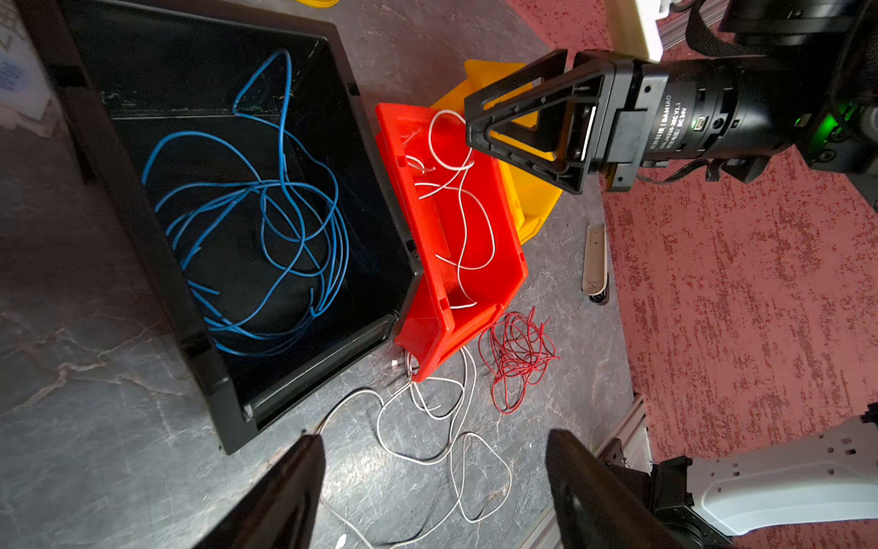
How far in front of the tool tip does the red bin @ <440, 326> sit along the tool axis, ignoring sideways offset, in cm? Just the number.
10.5

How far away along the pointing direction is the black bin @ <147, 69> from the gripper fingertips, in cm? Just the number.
10.2

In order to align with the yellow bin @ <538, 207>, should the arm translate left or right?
right

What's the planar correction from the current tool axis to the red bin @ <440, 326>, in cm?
right by 0.3; down by 3.4

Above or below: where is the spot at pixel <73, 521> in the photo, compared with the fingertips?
Below.

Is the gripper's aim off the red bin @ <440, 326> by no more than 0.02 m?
No.

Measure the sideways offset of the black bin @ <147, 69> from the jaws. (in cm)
left by 13.1

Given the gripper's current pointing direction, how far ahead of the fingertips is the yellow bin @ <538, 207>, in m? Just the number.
0.319

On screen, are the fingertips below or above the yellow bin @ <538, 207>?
Below.

